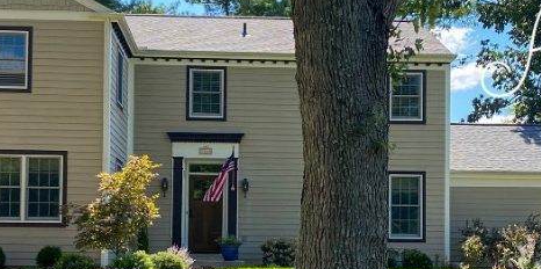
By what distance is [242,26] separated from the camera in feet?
71.8

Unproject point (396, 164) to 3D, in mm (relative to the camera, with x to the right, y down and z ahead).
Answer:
(2893, 680, 19762)

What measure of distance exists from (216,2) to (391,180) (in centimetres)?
2014

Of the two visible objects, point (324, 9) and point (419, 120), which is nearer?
point (324, 9)

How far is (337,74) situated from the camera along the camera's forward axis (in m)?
8.18

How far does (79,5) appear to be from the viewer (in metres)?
16.5

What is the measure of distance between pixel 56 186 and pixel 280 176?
209 inches

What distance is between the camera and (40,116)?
16.6 meters

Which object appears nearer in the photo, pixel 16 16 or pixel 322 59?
pixel 322 59

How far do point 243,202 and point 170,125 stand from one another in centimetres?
239

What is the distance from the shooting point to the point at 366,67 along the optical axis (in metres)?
8.32

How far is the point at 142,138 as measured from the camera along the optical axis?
771 inches

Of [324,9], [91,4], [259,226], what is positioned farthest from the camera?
[259,226]

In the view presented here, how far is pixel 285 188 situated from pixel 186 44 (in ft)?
13.0

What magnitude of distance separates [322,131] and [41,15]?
9828mm

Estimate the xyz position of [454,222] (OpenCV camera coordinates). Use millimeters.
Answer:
(4362, 2079, 20357)

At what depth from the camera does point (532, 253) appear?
18632 mm

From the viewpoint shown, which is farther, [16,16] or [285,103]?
[285,103]

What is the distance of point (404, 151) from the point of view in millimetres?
19766

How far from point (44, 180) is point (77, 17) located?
314cm

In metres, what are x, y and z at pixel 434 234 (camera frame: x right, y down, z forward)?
(3.75, 2.29, 19.64)

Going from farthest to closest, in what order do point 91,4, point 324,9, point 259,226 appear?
point 259,226, point 91,4, point 324,9

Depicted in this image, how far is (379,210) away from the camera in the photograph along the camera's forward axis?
8.26 meters
